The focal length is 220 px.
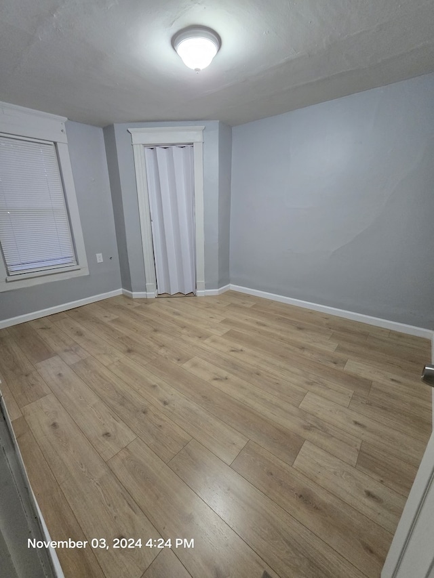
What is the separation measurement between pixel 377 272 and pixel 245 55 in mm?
2206

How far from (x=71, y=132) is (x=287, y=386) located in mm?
3548

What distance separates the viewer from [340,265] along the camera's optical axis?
253 centimetres

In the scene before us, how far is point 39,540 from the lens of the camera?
0.55m

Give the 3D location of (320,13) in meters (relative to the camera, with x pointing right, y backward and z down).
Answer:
(0.57, -1.24, -1.53)

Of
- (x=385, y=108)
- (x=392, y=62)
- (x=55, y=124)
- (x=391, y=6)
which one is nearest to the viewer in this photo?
(x=391, y=6)

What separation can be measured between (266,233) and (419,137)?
163 centimetres

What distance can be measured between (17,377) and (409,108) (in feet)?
12.9

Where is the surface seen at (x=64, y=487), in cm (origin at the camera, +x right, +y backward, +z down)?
(-71, -104, 93)

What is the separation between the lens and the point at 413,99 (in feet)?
6.23

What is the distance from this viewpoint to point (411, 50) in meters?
1.53

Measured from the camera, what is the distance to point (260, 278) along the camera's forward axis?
323cm

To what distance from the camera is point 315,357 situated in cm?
195

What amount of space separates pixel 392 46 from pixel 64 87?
248cm

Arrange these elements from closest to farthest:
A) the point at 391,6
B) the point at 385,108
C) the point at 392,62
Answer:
the point at 391,6
the point at 392,62
the point at 385,108

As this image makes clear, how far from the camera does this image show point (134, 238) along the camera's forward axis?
3.09 m

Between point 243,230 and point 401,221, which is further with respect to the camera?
point 243,230

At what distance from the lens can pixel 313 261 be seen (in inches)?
107

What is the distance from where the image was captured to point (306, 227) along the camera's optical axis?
2.68 meters

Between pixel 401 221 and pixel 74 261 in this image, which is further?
pixel 74 261

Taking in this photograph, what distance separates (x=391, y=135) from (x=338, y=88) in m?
0.64

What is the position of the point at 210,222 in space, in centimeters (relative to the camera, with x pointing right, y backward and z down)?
(-9, -306, -91)

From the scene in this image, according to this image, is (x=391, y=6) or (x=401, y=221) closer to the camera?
(x=391, y=6)
